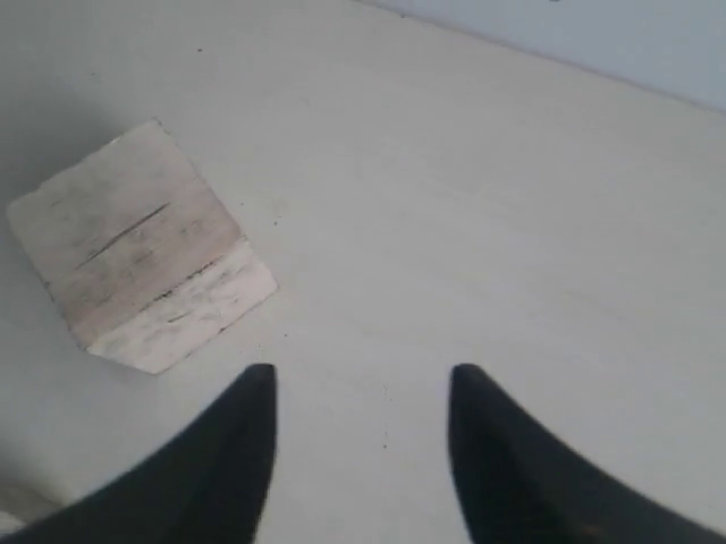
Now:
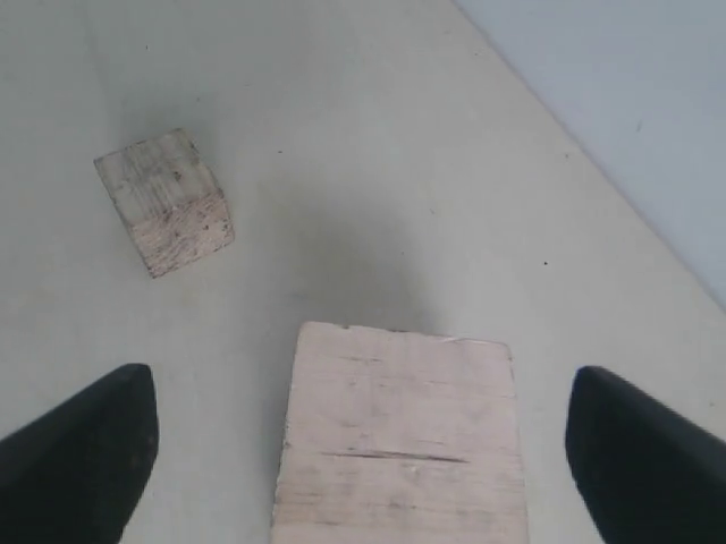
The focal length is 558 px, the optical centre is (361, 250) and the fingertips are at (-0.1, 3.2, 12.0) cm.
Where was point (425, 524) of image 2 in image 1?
[164, 254]
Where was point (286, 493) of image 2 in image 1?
[66, 307]
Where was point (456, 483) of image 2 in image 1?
[169, 219]
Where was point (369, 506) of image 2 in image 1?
[123, 272]
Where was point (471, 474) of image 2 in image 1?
[175, 207]
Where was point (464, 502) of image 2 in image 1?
[180, 225]
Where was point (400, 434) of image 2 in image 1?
[117, 221]
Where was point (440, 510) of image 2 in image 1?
[168, 240]
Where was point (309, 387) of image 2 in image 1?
[37, 241]
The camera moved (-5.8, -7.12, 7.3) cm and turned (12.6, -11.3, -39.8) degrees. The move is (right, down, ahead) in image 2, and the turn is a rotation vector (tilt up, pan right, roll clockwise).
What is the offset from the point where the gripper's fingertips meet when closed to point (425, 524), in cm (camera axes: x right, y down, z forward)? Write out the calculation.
Match in image 1: (164, 254)
Lens distortion: small
Without the rotation = (164, 254) rotated by (-12.6, 11.3, 39.8) degrees = (274, 279)
Shift in y = 279 - 524 = -245 px
Pixels from centre = 279 - 250 = 29 px
Depth = (focal length * move down - pixels from centre * move ahead) / shift = (558 * (-7.12) - 29 * 7.3) / (-245) = (-3972.96 - 211.7) / (-245) = -4184.66 / (-245) = 17.1 cm
Right of the camera = (x - centre x) * depth / focal length = (425 - 361) * 17.1 / 558 = 2.0 cm
Down from the camera = (y - centre y) * depth / focal length = (524 - 250) * 17.1 / 558 = 8.4 cm
From the fingertips = (right, down, depth) - fingertips = (2.0, 8.4, 17.1) - (-0.1, 3.2, 12.0) = (2.1, 5.2, 5.1) cm
Between the fingers? no
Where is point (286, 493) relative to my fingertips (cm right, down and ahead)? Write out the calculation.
Match in image 1: (66, 307)
Lens distortion: small
Without the rotation = (66, 307) rotated by (-12.6, 11.3, 39.8) degrees = (176, 260)
Shift in y = 260 - 493 = -233 px
Pixels from centre = 260 - 250 = 10 px
Depth = (focal length * move down - pixels from centre * move ahead) / shift = (558 * (-7.12) - 10 * 7.3) / (-233) = (-3972.96 - 73) / (-233) = -4045.96 / (-233) = 17.4 cm
Right of the camera = (x - centre x) * depth / focal length = (286 - 361) * 17.4 / 558 = -2.3 cm
Down from the camera = (y - centre y) * depth / focal length = (493 - 250) * 17.4 / 558 = 7.6 cm
From the fingertips = (right, down, depth) - fingertips = (-2.3, 7.6, 17.4) - (-0.1, 3.2, 12.0) = (-2.2, 4.4, 5.4) cm
Between the fingers? no
